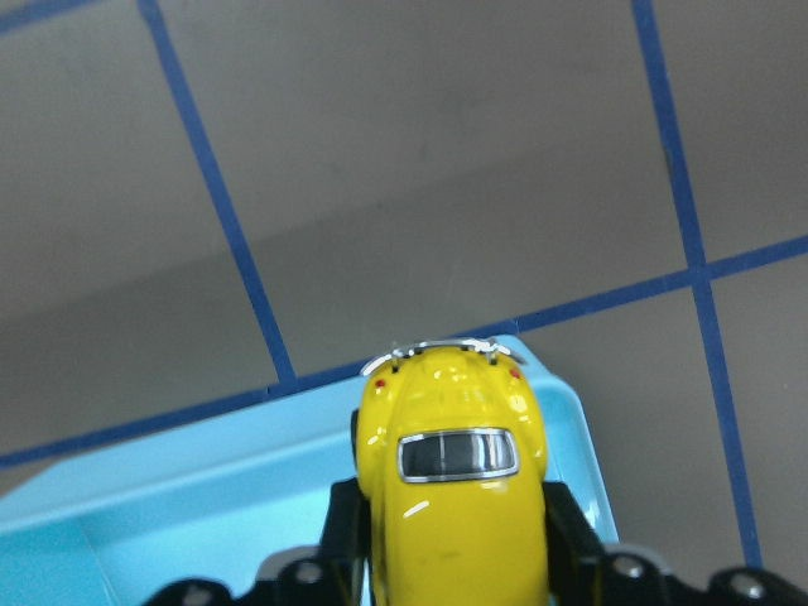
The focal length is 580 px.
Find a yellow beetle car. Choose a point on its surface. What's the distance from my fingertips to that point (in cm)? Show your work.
Where the fingertips would meet: pixel (451, 518), depth ≈ 16.0 cm
Yellow beetle car: pixel (450, 442), depth ≈ 13.2 cm
Forward = object depth − fingertip depth = 13.2 − 16.0 = -2.8 cm
Right of the fingertips ≈ -0.2 cm
Down from the fingertips ≈ -2.8 cm
Distance = √(forward² + right² + down²) = √((-2.8)² + (-0.2)² + (-2.8)²) = 4.0 cm
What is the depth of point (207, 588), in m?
0.104
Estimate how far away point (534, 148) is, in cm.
31.0
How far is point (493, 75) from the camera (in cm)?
30.3
